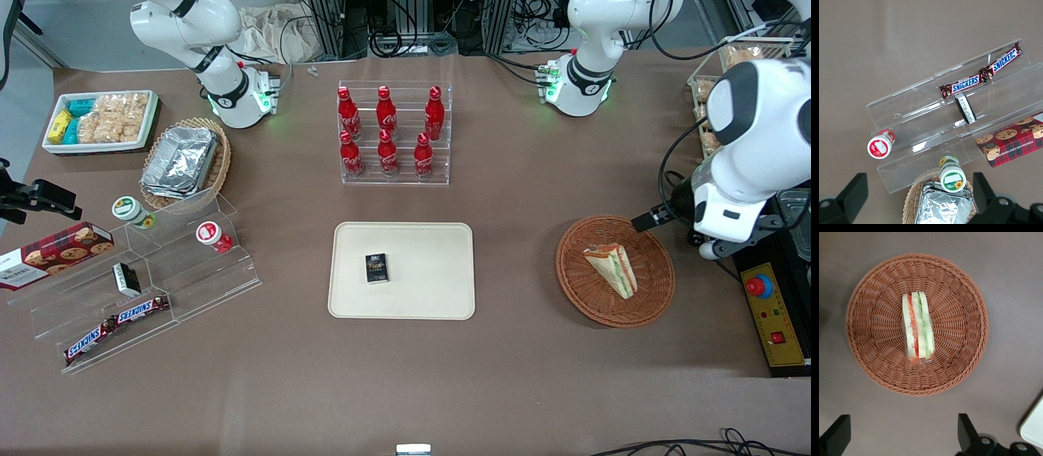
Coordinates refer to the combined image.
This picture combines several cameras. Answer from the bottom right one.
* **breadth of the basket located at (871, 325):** 29.0 cm
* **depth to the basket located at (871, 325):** 42.8 cm
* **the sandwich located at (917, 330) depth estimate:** 33.9 cm
